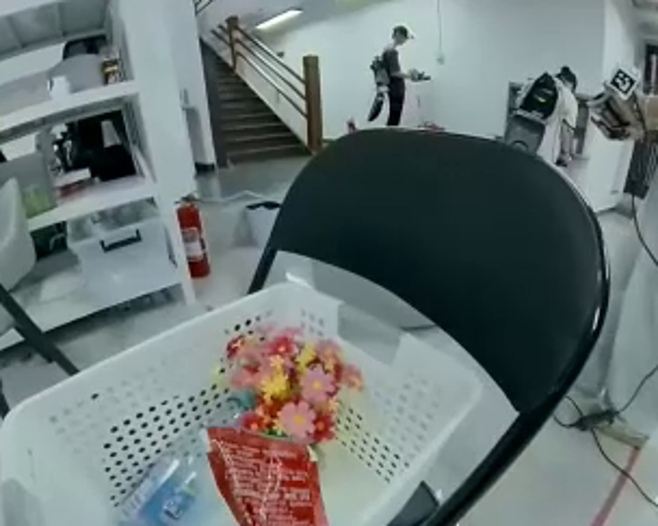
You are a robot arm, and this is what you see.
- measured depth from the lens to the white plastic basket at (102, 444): 25 cm
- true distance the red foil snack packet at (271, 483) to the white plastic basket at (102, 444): 28 cm
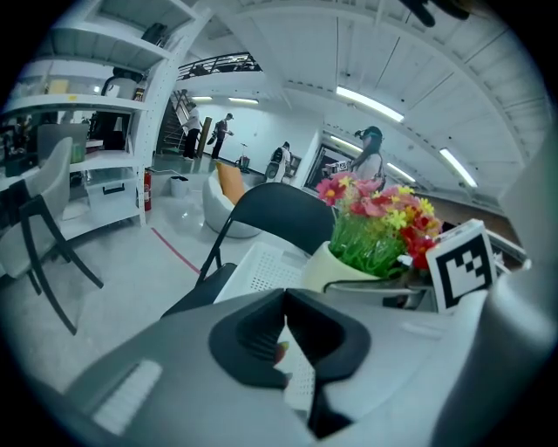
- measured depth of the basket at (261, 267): 40 cm
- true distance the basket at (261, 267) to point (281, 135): 440 cm
